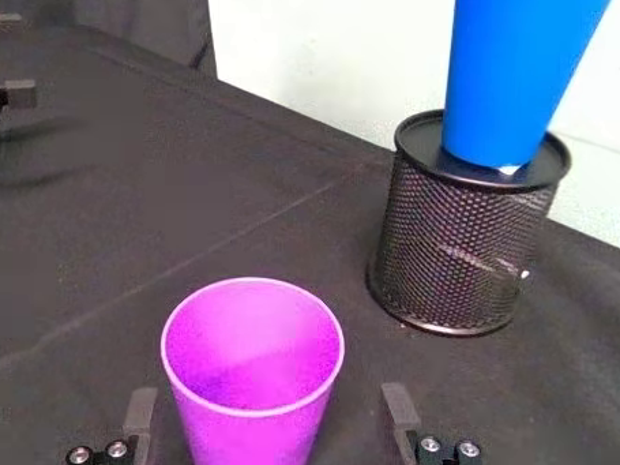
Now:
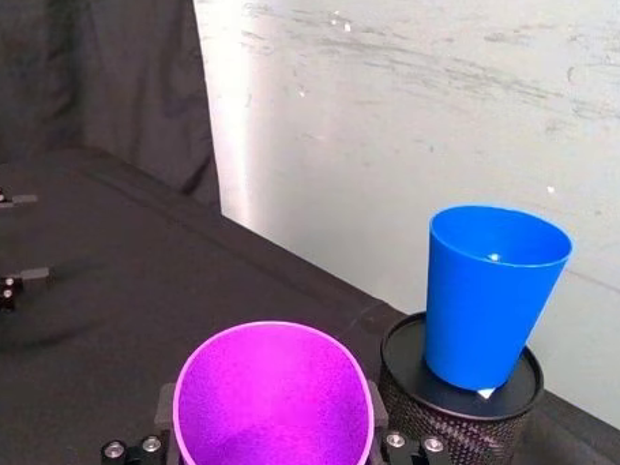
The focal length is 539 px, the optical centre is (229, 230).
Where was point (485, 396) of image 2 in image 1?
[507, 173]
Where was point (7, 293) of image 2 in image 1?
out of view
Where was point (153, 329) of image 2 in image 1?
[148, 171]
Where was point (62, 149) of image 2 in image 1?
[52, 26]
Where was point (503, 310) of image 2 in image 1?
[538, 53]
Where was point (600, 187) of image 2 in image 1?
out of view
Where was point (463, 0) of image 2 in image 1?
out of view
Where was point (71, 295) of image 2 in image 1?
[62, 143]
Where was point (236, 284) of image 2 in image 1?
[236, 135]
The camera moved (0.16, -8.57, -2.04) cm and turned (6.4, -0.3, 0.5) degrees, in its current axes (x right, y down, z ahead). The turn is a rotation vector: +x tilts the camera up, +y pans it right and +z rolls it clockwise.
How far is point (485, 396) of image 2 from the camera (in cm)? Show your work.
In image 1: (507, 173)
Lens distortion: small
Without the rotation = (507, 173) rotated by (-6.4, 0.3, -0.5) degrees = (509, 231)
Disparity in y = 231 − 396 = -165 px
Pixels from centre = 231 − 230 = 1 px
Depth = (focal length × move down − pixels from centre × move ahead) ÷ disparity = (539 × (-8.57) − 1 × (-2.04)) ÷ (-165) = (-4619.23 − (-2.04)) ÷ (-165) = -4617.19 ÷ (-165) = 28.0 cm
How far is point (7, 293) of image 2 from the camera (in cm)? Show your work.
In image 1: out of view, so can't triangulate
Estimated depth ≈ 36.7 cm
